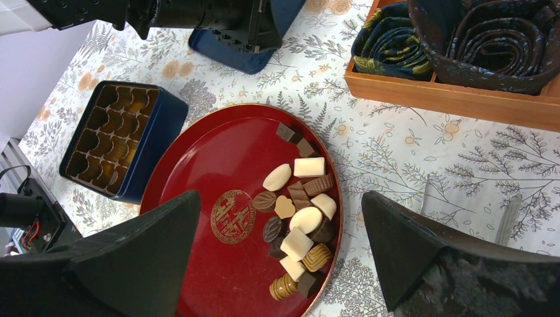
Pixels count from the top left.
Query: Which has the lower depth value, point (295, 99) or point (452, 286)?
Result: Point (452, 286) is closer to the camera.
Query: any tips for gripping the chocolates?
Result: Use a light grip so they don't crack, smear or melt.
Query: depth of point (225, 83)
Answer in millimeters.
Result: The camera is 457 mm from point (225, 83).
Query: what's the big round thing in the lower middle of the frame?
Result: a red plate or tray
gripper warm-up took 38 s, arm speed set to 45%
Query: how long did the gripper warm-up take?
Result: 38 s
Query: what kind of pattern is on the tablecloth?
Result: floral, small flowers and sprigs
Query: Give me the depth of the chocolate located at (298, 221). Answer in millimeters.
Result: The camera is 319 mm from the chocolate located at (298, 221).
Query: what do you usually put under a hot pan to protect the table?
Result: a trivet
